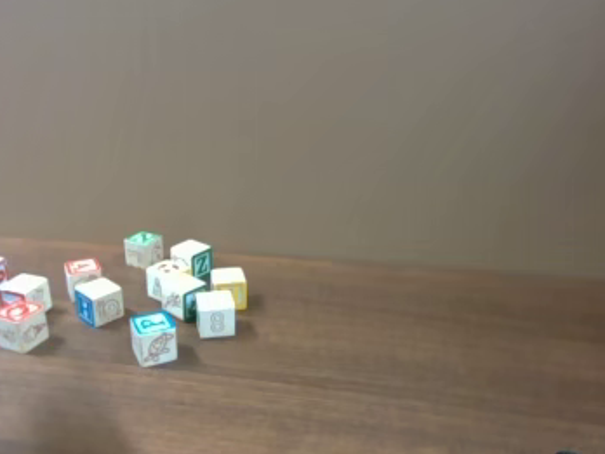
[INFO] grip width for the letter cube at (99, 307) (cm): 4
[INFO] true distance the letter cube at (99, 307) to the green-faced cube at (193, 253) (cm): 11
